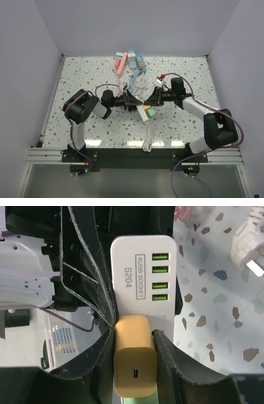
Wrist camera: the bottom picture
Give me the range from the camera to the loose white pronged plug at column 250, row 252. 17.0 centimeters
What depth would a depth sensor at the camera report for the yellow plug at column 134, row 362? 11.8 centimeters
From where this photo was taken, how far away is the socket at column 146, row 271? 14.3 centimeters
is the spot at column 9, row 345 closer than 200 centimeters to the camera no
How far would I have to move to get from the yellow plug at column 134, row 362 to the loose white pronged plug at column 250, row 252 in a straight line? 14.0 centimeters
